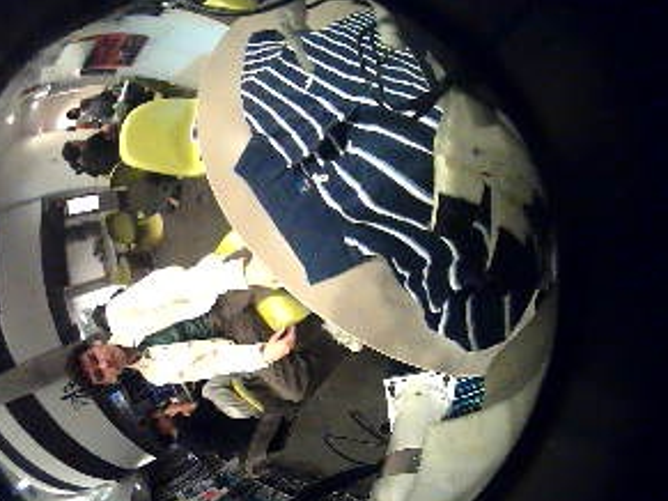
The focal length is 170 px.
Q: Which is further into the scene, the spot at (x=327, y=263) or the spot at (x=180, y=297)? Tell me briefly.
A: Looks like the spot at (x=180, y=297).
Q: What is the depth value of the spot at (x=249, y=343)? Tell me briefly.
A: Depth: 551 millimetres.
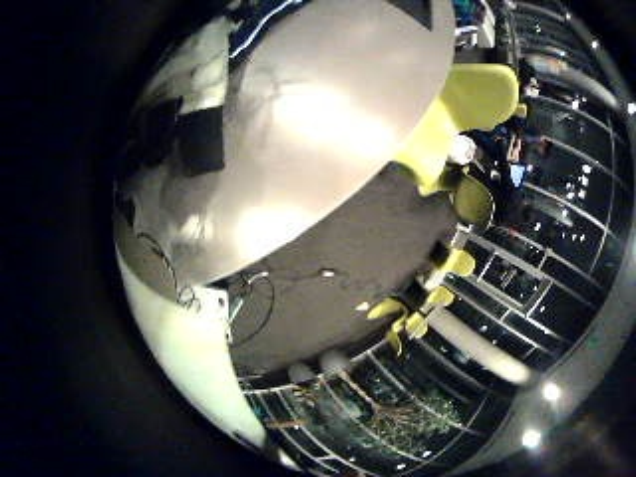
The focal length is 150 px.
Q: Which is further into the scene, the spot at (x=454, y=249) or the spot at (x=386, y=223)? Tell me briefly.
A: Looks like the spot at (x=454, y=249).
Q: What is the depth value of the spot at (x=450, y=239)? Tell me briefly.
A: Depth: 3129 millimetres.
